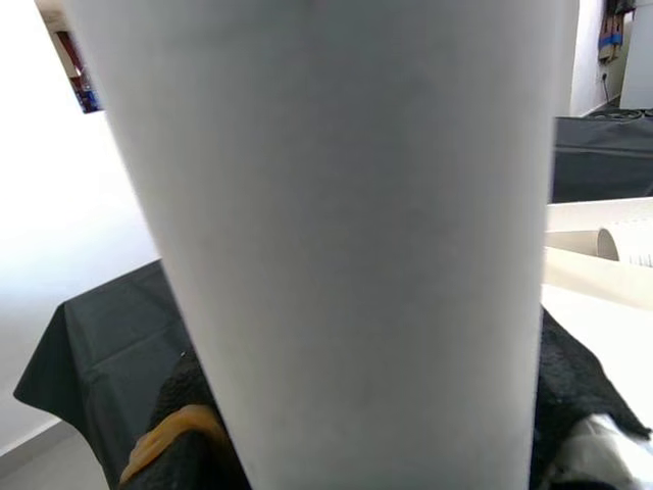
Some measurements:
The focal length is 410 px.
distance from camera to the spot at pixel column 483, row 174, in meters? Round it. 0.05 meters
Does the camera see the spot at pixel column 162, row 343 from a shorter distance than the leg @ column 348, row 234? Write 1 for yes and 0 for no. 0
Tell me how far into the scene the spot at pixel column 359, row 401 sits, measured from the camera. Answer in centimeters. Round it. 6 centimeters
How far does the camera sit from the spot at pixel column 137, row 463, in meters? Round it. 0.06 meters
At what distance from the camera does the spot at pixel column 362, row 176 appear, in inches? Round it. 2 inches
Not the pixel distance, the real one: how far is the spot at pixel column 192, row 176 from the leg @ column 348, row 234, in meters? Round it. 0.02 meters
